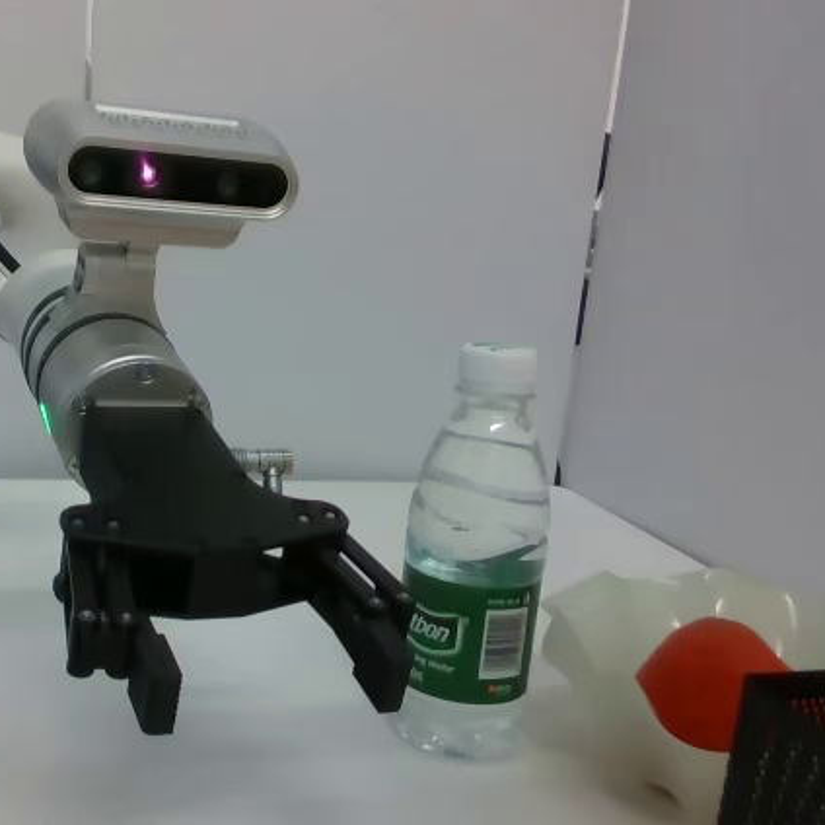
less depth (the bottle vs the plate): the bottle
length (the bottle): 179 millimetres
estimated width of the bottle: 60 millimetres
